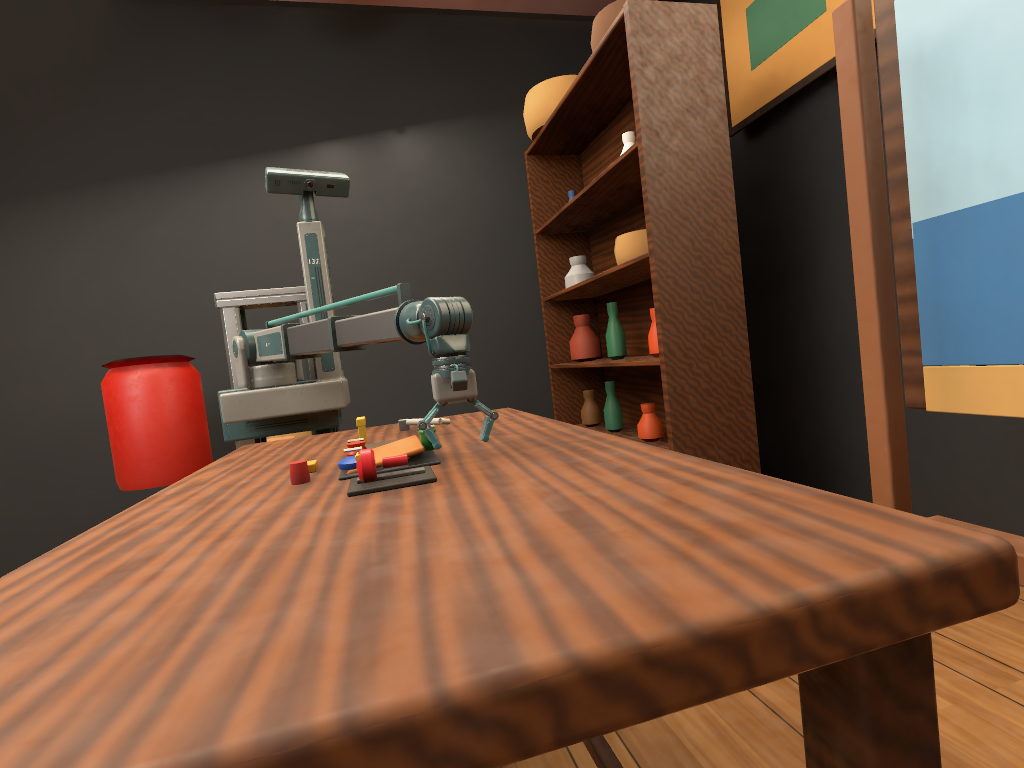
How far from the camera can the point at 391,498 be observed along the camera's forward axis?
664 mm

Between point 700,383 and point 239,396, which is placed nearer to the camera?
point 239,396

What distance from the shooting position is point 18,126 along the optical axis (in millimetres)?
2834

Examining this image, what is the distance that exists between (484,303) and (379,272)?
27.39 inches

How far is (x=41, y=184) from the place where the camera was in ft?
9.40

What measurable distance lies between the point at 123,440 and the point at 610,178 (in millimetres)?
2482

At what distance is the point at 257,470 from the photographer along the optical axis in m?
1.01

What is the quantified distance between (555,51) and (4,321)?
3.66 metres

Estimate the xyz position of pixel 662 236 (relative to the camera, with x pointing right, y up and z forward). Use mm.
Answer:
(571, 560, 1996)

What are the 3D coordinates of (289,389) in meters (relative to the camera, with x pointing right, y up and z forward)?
(-0.671, -0.017, 1.586)

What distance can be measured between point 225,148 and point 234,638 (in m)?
3.49

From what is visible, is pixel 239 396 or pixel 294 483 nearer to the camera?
pixel 294 483

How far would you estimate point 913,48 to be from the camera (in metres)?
0.87

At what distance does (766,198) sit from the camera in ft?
8.93

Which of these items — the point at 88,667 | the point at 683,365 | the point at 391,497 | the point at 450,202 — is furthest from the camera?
the point at 450,202

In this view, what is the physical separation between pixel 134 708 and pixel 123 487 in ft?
8.75

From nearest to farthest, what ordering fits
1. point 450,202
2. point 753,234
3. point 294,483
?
point 294,483, point 753,234, point 450,202

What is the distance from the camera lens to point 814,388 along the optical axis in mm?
2578

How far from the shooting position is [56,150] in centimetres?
287.8

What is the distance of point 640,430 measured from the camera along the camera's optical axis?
250.7 cm

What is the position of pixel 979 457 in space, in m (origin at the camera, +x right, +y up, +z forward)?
(1.686, -0.265, 1.898)

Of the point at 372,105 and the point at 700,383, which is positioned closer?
the point at 700,383

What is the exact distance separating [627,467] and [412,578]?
0.36 m
